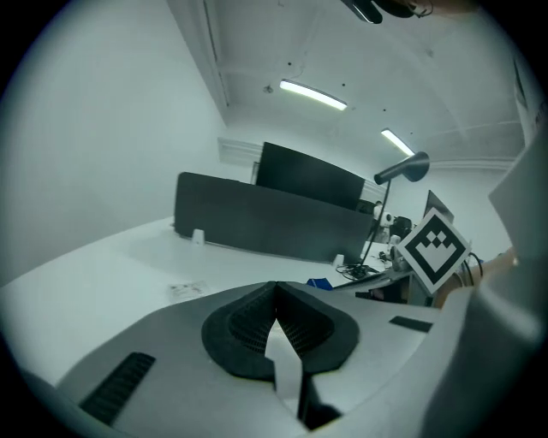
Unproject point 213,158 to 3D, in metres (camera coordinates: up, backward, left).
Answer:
(1.298, -2.534, 1.353)

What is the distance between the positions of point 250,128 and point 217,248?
3.331 meters

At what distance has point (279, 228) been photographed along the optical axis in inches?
18.35

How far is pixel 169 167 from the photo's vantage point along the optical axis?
4.083ft

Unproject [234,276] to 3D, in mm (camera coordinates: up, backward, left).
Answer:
(-161, -322, 111)

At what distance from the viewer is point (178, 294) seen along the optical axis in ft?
0.640

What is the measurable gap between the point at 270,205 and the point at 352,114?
3.462m

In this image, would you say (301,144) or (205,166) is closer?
(205,166)

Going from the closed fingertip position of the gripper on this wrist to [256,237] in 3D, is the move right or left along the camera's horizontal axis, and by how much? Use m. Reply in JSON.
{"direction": "left", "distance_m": 0.077}

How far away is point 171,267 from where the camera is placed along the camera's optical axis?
272mm

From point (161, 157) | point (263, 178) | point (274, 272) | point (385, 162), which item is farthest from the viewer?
point (385, 162)

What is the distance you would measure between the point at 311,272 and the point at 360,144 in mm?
4131

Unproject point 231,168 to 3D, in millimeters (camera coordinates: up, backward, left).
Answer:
(1276, -3163, 1141)

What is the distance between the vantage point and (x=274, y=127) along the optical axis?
283.5cm

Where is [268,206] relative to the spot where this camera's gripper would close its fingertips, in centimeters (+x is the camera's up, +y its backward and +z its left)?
(9.2, -33.5, 3.2)

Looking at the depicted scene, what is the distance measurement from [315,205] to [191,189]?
45.2 cm

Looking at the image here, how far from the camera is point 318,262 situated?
0.527m

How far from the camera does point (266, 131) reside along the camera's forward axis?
9.318 feet

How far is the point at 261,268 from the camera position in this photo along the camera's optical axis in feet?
1.316

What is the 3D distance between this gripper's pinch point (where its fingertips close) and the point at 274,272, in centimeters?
30.7

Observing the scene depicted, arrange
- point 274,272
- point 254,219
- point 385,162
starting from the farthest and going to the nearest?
point 385,162
point 254,219
point 274,272

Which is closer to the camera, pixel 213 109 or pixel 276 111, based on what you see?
pixel 213 109

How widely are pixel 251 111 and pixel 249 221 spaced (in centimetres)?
356.4

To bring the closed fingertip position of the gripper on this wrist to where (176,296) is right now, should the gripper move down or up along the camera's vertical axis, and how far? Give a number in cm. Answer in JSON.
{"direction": "down", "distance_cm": 9.9}

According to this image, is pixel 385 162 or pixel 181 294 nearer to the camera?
pixel 181 294

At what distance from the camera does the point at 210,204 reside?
422mm

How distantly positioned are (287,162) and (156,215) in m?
1.534
